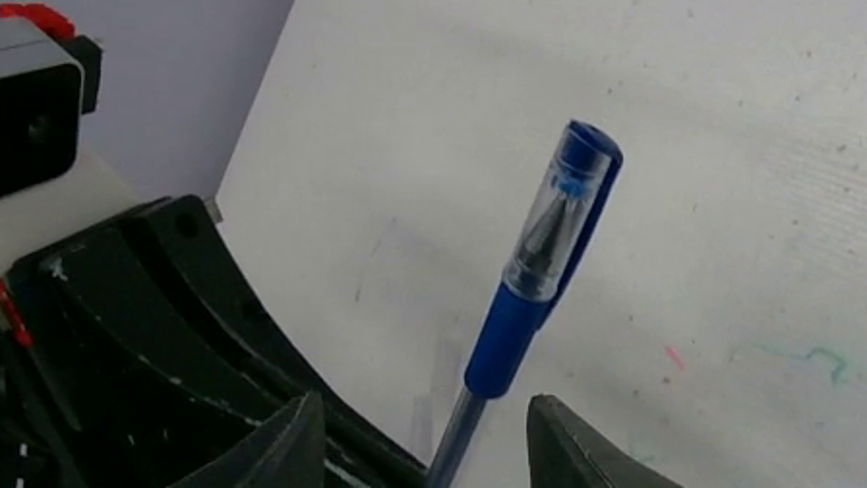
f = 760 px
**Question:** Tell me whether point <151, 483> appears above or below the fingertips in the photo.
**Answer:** Below.

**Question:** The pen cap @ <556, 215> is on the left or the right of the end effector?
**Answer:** Right.

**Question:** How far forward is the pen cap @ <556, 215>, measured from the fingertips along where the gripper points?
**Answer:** 0.6in.

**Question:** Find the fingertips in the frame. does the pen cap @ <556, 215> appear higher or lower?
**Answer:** Higher.

